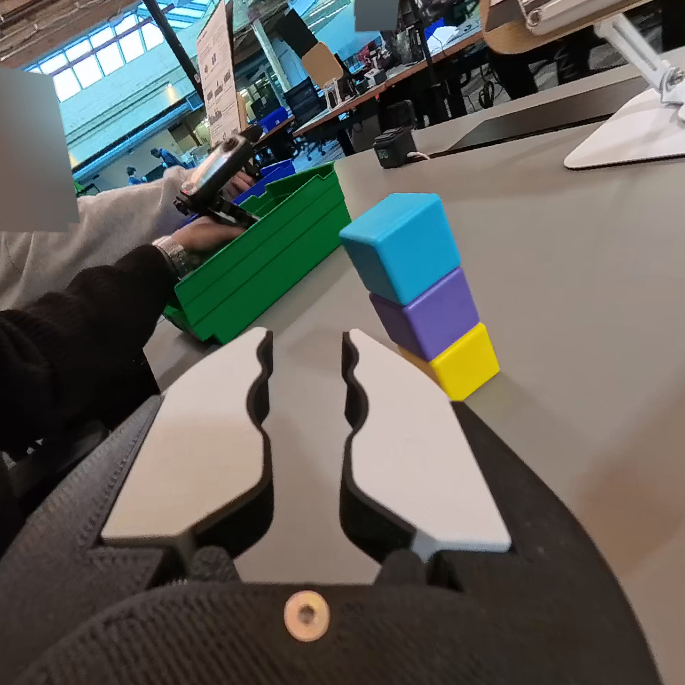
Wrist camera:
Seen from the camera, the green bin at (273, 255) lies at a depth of 19.6 in.
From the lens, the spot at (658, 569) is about 5.9 in away.
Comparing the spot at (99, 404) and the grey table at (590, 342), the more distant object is the spot at (99, 404).
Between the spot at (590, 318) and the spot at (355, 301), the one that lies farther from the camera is the spot at (355, 301).
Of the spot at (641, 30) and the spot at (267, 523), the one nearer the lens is the spot at (267, 523).
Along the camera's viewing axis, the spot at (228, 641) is 1.8 in out.
